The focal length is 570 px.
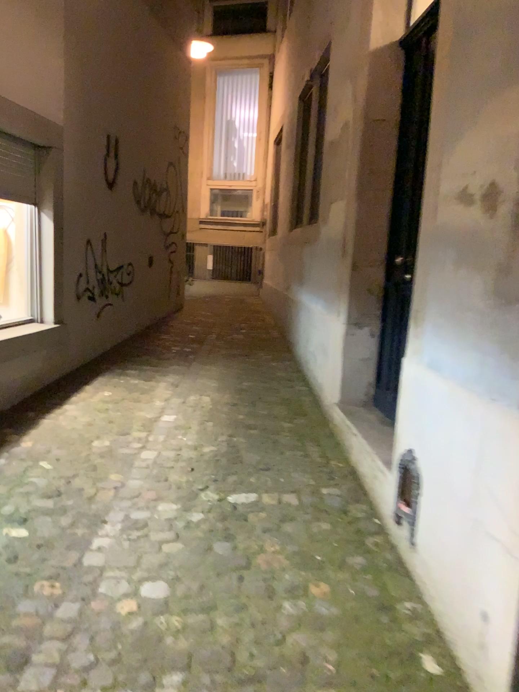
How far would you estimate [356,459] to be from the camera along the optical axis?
2869 millimetres

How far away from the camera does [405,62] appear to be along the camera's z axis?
306 centimetres

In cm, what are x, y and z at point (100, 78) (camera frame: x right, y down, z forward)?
(-117, -193, 425)

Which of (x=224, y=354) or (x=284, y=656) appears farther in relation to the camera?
(x=224, y=354)

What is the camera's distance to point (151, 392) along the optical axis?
3.89m

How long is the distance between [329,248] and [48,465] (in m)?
2.37

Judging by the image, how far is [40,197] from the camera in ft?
12.1

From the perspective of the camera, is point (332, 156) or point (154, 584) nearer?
point (154, 584)

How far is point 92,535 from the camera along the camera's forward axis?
220cm

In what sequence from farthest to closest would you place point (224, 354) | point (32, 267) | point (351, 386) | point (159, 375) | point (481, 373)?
1. point (224, 354)
2. point (159, 375)
3. point (32, 267)
4. point (351, 386)
5. point (481, 373)

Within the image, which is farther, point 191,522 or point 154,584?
point 191,522

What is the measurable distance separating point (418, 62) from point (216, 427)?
7.44 ft

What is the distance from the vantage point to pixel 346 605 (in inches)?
73.5

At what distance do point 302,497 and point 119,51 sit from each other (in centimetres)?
388

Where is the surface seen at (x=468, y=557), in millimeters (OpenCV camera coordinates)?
(603, 629, 1650)

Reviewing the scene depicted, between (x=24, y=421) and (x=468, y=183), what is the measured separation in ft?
8.65

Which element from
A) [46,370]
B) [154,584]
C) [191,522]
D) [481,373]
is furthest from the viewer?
[46,370]

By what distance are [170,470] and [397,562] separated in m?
1.16

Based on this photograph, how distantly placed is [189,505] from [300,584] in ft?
2.18

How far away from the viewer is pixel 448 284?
6.29 ft

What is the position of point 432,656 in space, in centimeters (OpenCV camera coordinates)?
(51, 93, 167)

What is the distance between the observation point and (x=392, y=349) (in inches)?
126

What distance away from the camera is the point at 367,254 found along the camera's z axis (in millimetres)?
3168
